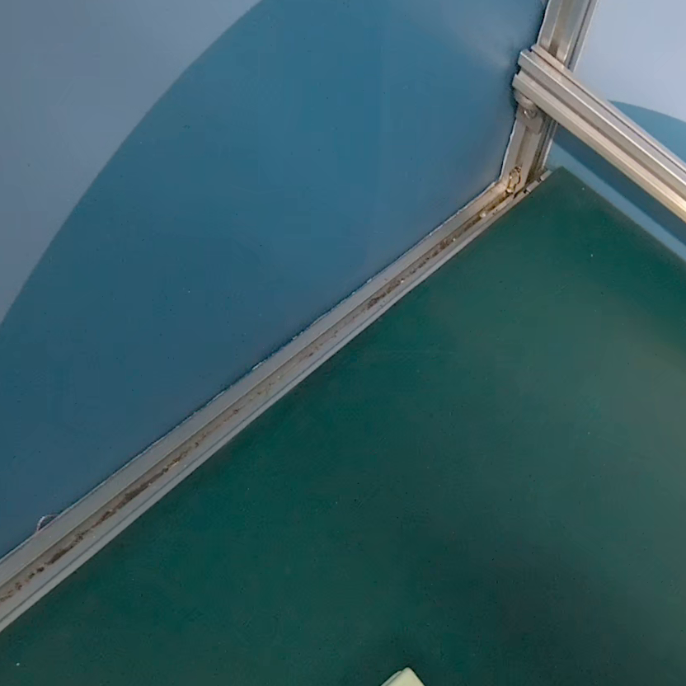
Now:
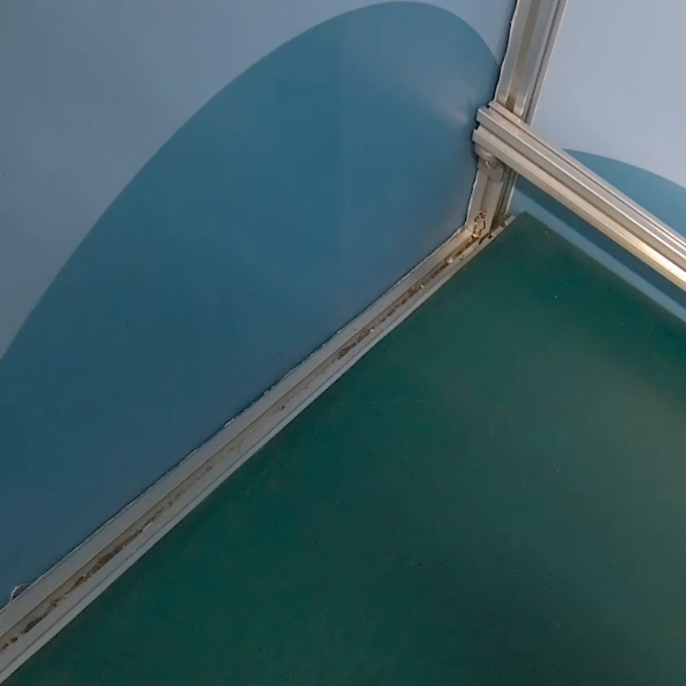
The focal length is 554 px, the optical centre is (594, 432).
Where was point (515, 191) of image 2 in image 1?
[553, 144]
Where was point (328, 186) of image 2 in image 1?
[364, 121]
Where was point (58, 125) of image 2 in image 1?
[88, 20]
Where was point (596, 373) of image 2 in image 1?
[629, 336]
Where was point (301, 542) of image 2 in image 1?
[327, 489]
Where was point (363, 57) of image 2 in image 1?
out of view
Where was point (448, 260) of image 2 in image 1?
[481, 215]
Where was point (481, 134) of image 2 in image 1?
[521, 80]
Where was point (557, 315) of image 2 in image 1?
[591, 274]
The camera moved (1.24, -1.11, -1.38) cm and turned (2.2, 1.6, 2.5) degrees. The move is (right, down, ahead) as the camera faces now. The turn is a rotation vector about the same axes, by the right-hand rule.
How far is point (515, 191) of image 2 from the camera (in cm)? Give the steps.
Match in image 1: (553, 144)
Lens distortion: small, but non-square pixels can throw off triangulation
Depth: about 58.3 cm
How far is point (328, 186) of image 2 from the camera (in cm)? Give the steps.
Match in image 1: (364, 121)
Lens distortion: small, but non-square pixels can throw off triangulation
Depth: about 36.0 cm
